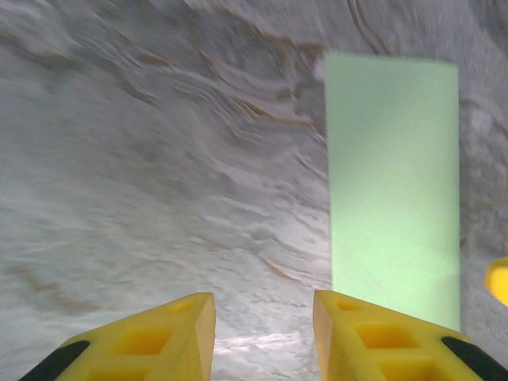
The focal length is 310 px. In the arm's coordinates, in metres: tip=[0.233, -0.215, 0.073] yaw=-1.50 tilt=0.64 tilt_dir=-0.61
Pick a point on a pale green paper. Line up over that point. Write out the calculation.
Pale green paper: pixel (392, 107)
Spot straight below the gripper: (209, 269)
Offset right in the picture ≈ 0.113 m
Offset up in the picture ≈ 0.089 m
Picture right, in the arm's axes = (cos(yaw), sin(yaw)) = (cos(-1.50), sin(-1.50)) = (0.071, -0.997)
Picture up, in the arm's axes = (-sin(yaw), cos(yaw)) = (0.997, 0.071)
Move = offset right × picture right + offset up × picture up = 0.113 × (0.071, -0.997) + 0.089 × (0.997, 0.071) = (0.097, -0.106) m
New position = tip + move = (0.233, -0.215) + (0.097, -0.106) = (0.330, -0.321) m
Distance to move = √(0.097² + (-0.106)²) = 0.144 m
Lined up already (within 0.02 m)? 0.144 ≥ 0.02, so no
